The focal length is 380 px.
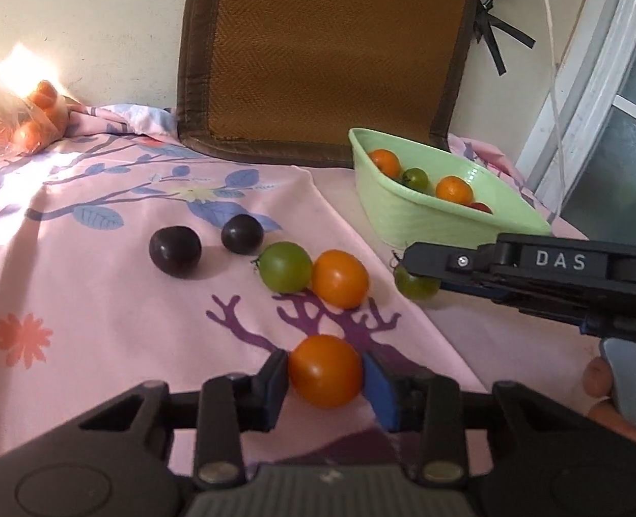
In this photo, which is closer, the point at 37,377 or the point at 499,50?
the point at 37,377

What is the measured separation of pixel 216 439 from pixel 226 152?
33.8cm

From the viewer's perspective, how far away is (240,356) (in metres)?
0.17

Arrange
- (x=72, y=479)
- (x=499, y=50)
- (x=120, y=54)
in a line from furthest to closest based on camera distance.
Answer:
1. (x=499, y=50)
2. (x=120, y=54)
3. (x=72, y=479)

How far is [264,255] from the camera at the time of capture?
0.667 feet

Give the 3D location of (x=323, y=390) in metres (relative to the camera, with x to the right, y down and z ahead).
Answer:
(0.002, 0.049, 0.134)

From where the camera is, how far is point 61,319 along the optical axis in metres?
0.15

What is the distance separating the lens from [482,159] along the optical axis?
0.58 meters

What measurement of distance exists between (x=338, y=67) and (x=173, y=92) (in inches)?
7.82

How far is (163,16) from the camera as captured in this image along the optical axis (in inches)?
12.76

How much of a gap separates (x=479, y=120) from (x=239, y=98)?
0.41 meters

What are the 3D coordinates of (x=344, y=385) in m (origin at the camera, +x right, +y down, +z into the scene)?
(0.010, 0.047, 0.135)

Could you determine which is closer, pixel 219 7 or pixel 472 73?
pixel 219 7

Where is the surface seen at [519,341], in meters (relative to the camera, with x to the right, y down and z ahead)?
(0.139, 0.057, 0.231)

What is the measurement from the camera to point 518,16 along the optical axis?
46.4cm

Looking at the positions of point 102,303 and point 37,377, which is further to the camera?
point 102,303

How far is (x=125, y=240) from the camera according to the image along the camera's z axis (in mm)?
209

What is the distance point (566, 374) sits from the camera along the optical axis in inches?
8.52

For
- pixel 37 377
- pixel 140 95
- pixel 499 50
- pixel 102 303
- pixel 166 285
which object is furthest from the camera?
pixel 499 50

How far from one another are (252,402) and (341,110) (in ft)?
1.39

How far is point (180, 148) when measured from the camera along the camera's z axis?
1.175 feet

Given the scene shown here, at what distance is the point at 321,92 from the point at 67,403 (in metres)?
0.42

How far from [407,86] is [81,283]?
45.3 cm
